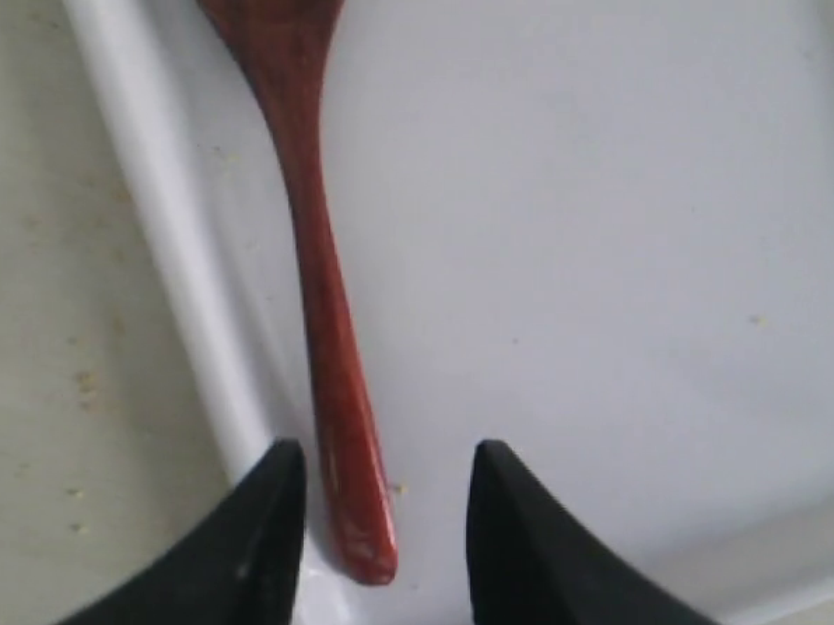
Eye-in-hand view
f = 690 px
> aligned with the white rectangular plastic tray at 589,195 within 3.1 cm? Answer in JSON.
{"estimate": false}
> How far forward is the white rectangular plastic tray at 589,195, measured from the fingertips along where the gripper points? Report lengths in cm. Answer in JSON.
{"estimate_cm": 6.8}
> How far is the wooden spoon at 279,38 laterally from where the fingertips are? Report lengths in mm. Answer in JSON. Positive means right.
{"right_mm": -25}
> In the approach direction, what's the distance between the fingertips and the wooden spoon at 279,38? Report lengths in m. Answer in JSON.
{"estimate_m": 0.066}
